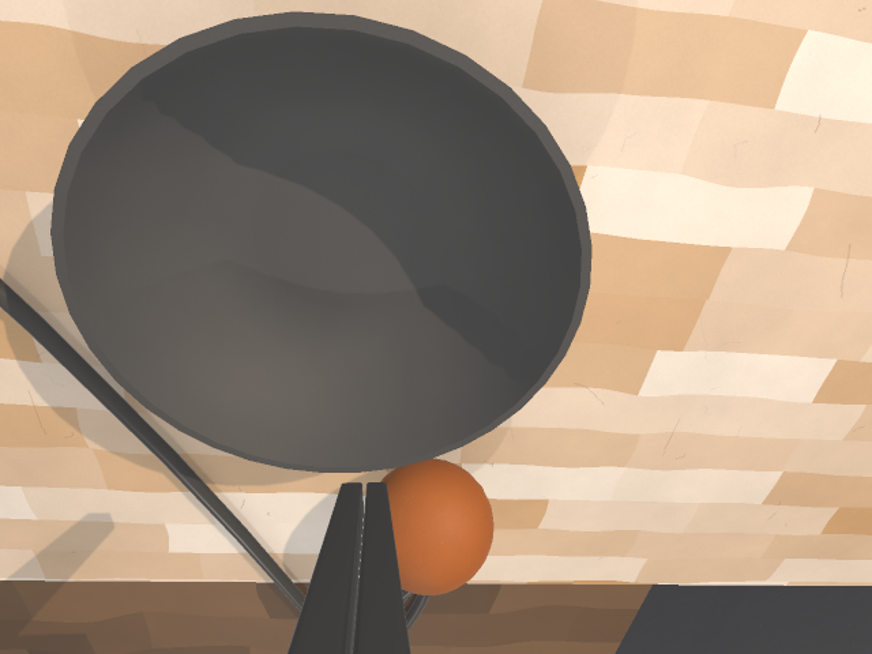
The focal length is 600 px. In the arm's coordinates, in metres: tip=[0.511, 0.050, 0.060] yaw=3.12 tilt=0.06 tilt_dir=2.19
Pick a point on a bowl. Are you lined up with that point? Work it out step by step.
Bowl: at (320, 243)
Spot straight below the gripper: (373, 248)
Offset right in the picture ~ -0.018 m
Offset up in the picture ~ 0.003 m
Picture right, in the arm's axes = (cos(yaw), sin(yaw)) = (cos(3.12), sin(3.12)) = (-1.000, 0.022)
Picture up, in the arm's axes = (-sin(yaw), cos(yaw)) = (-0.022, -1.000)
Move = offset right * picture right + offset up * picture up = -0.018 * (-1.000, 0.022) + 0.003 * (-0.022, -1.000) = (0.018, -0.003) m
New position = tip + move = (0.511, 0.050) + (0.018, -0.003) = (0.529, 0.047) m
Distance to move = sqrt(0.018**2 + (-0.003)**2) = 0.018 m
Lined up (within 0.02 m)? 0.018 < 0.02, so yes
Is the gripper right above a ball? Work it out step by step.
Ball: at (438, 525)
Spot straight below the gripper: (373, 248)
Offset right in the picture ~ 0.022 m
Offset up in the picture ~ -0.102 m
Picture right, in the arm's axes = (cos(yaw), sin(yaw)) = (cos(3.12), sin(3.12)) = (-1.000, 0.022)
Picture up, in the arm's axes = (-sin(yaw), cos(yaw)) = (-0.022, -1.000)
Move = offset right * picture right + offset up * picture up = 0.022 * (-1.000, 0.022) + (-0.102) * (-0.022, -1.000) = (-0.020, 0.102) m
New position = tip + move = (0.511, 0.050) + (-0.020, 0.102) = (0.491, 0.152) m
Distance to move = sqrt((-0.020)**2 + 0.102**2) = 0.104 m
Lined up (within 0.02 m)? 0.104 >= 0.02, so no
